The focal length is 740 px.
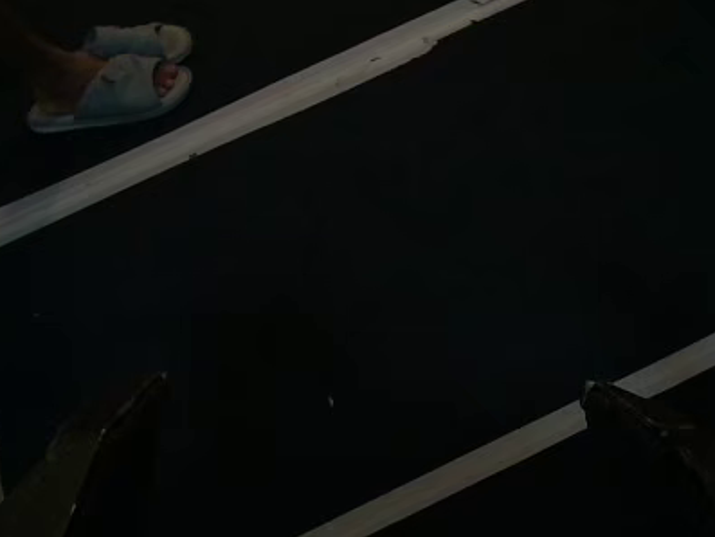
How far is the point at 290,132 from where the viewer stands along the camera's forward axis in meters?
0.675

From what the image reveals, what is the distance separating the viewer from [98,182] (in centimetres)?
71.6

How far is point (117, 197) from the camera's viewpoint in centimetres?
69.5

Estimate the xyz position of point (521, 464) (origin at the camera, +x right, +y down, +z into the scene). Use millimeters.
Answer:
(102, 122, 450)

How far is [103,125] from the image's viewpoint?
29.85 inches

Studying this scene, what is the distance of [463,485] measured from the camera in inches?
17.71

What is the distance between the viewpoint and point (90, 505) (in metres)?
0.075

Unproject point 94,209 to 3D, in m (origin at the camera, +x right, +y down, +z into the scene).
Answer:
(-0.256, -0.057, 0.692)

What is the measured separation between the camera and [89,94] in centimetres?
74.5

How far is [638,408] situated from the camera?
9.5cm

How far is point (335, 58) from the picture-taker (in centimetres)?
71.8

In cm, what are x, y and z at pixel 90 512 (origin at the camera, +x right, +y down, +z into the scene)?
(-2.8, 2.6, 7.5)

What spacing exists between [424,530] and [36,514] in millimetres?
399
